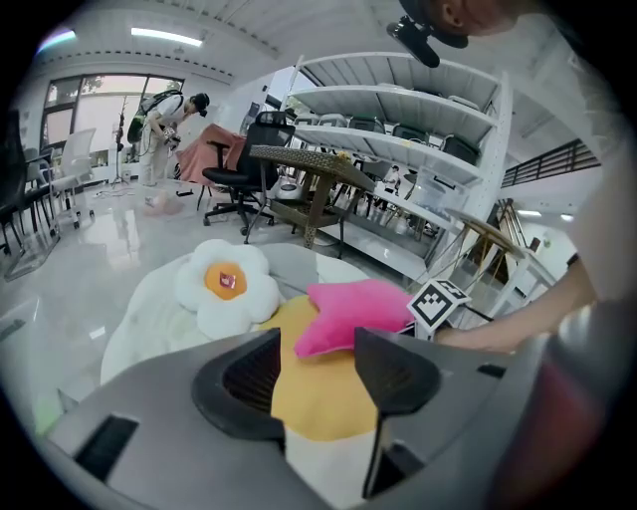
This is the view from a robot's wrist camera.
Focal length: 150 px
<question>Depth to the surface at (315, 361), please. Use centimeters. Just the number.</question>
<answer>30.7</answer>
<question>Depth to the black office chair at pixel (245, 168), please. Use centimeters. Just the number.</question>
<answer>130.1</answer>
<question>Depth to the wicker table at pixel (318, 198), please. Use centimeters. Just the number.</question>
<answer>67.4</answer>
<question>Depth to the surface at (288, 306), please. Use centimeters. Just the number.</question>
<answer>47.1</answer>
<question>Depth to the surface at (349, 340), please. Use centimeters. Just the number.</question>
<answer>30.5</answer>
